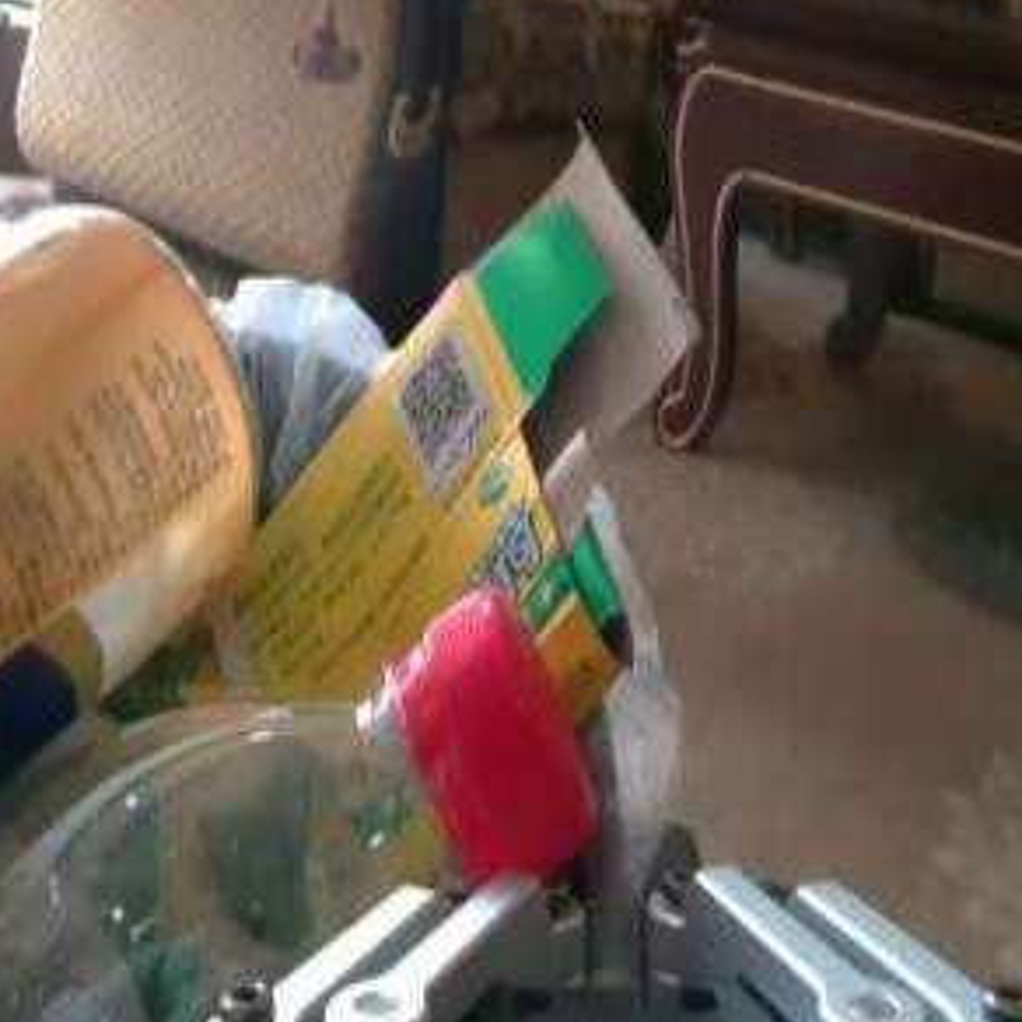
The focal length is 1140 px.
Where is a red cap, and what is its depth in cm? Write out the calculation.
Pixel: (498, 761)
Endpoints: (422, 773), (562, 708)
Size in the image = √((562 − 422)² + (773 − 708)²) = 154 px
Actual size ≈ 2.1 cm
Depth = focal length × actual size / size in the image = 1140 × 2.1 / 154 = 15.5 cm
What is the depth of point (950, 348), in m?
2.451
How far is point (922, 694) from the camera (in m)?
1.174
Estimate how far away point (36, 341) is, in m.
0.199
